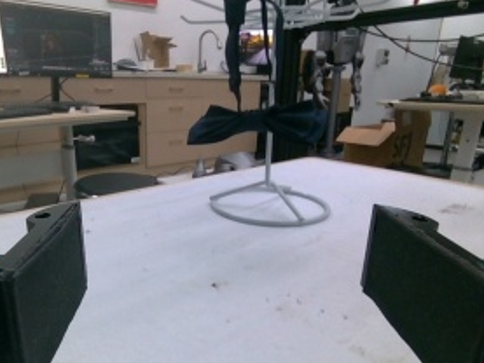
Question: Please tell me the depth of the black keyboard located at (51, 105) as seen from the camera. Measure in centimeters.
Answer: 175.2

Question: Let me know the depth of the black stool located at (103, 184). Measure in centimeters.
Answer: 137.2

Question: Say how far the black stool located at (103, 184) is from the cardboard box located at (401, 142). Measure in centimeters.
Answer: 187.9

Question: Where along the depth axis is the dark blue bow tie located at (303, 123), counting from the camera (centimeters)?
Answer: 32.3

